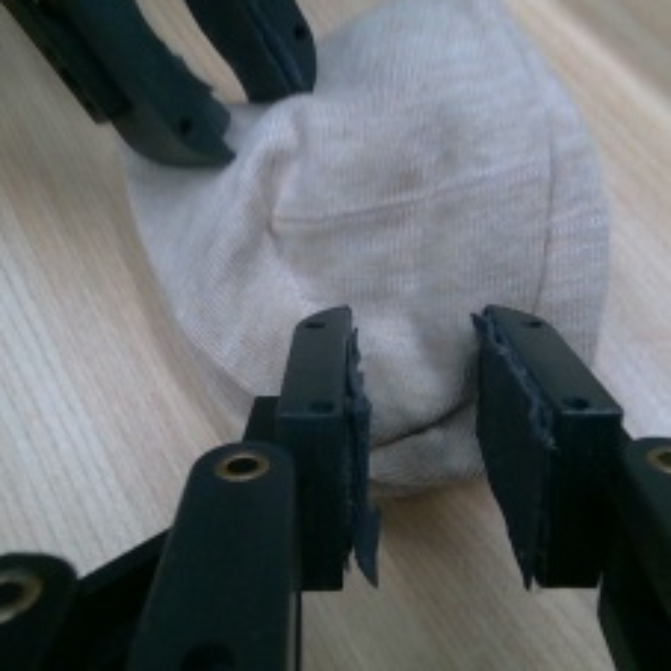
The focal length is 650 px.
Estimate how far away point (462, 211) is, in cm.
9.4
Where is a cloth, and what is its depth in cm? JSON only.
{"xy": [433, 184], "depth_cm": 9.5}
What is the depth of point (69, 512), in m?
0.115
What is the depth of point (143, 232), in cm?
12.6
